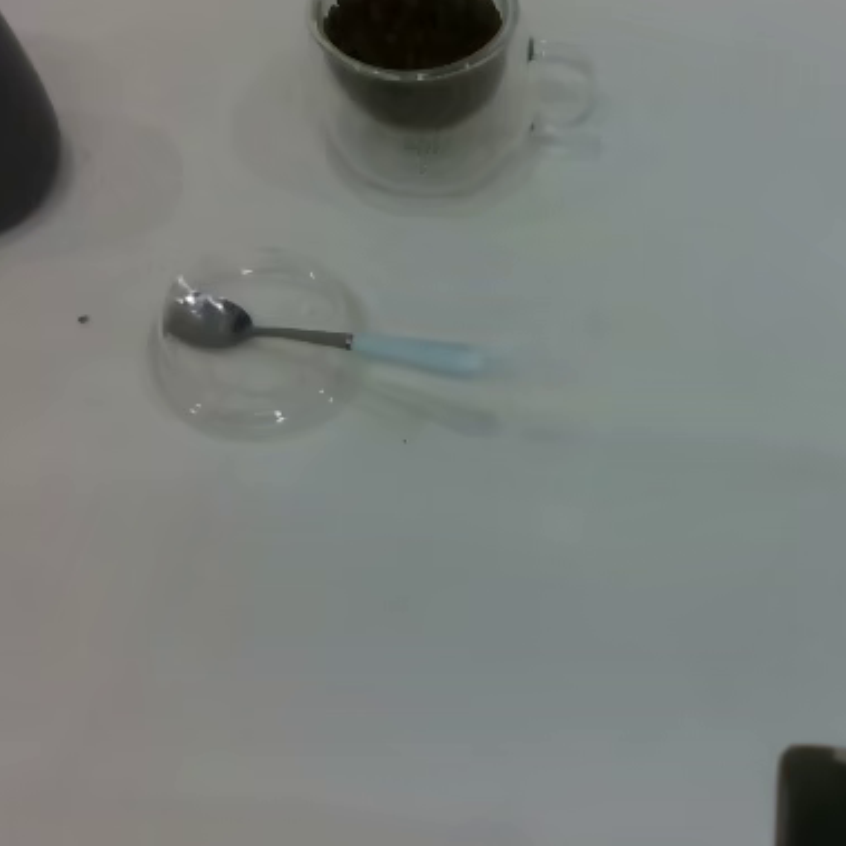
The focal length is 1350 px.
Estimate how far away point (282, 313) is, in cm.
57.6
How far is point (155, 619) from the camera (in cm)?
50.2
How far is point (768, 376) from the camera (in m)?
0.570
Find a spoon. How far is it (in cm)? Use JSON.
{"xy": [206, 322], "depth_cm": 56.8}
